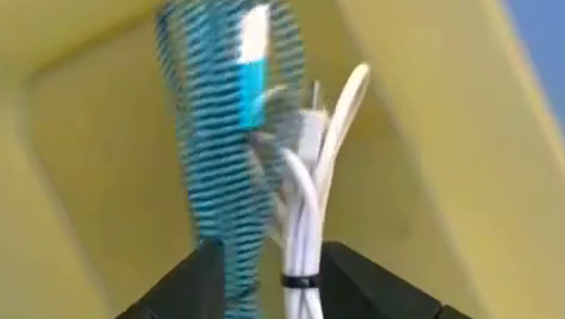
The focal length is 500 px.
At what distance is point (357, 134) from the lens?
17.3 centimetres

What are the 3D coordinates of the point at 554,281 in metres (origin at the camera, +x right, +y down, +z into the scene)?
(0.093, 0.042, 0.179)

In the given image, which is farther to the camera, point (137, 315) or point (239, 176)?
point (239, 176)

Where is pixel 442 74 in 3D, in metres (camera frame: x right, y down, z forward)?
(0.053, -0.029, 0.176)

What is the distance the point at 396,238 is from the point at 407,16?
7.5 centimetres

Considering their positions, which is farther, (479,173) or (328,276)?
(479,173)

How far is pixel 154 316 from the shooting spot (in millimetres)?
67

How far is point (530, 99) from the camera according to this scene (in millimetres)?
179

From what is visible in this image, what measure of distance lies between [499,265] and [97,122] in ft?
0.48

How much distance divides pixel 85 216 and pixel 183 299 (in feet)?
0.34

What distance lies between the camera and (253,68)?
12.8 centimetres

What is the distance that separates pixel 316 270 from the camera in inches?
5.13

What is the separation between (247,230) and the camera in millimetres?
130

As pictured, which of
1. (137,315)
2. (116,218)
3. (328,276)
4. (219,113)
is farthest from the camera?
(116,218)

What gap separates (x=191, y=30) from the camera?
0.422 ft

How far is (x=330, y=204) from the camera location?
172 mm

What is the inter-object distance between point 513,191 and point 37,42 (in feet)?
0.53

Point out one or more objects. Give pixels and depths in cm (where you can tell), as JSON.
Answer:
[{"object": "green cable", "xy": [228, 124]}, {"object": "yellow bin", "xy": [40, 124], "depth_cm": 16.1}]
